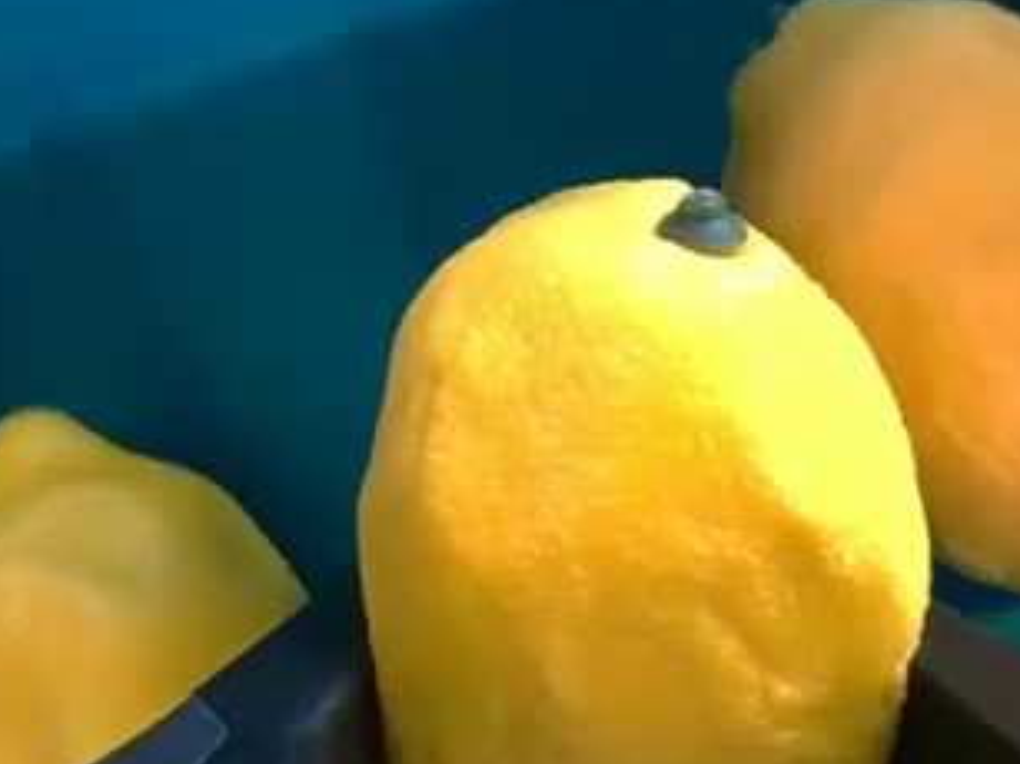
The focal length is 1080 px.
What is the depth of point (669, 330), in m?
0.076
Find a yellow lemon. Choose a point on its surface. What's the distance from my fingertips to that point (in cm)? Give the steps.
Where the fingertips would meet: at (633, 605), depth ≈ 10.9 cm
Yellow lemon: at (646, 536), depth ≈ 7.6 cm
Ahead = object depth - fingertip depth = 7.6 - 10.9 = -3.3 cm
Right of the fingertips ≈ -0.2 cm
Down from the fingertips ≈ -1.0 cm
Total distance = sqrt(ahead^2 + right^2 + down^2) = sqrt((-3.3)^2 + (-0.2)^2 + (-1.0)^2) = 3.5 cm
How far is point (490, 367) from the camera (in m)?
0.077
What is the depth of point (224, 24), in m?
0.128
